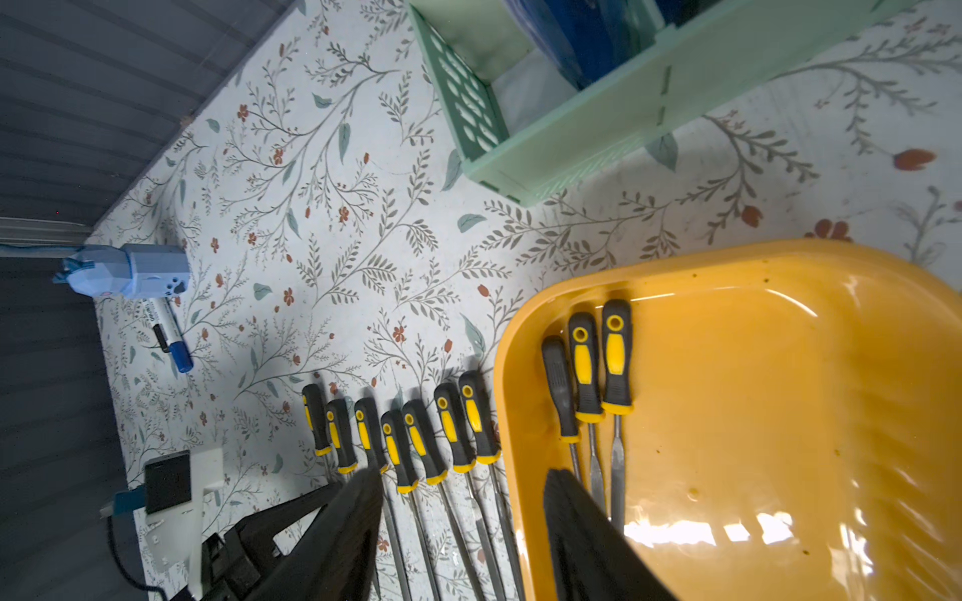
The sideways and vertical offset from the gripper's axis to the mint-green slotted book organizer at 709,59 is 9 cm to the right and 11 cm up.
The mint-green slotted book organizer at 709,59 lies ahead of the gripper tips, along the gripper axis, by 9 cm.
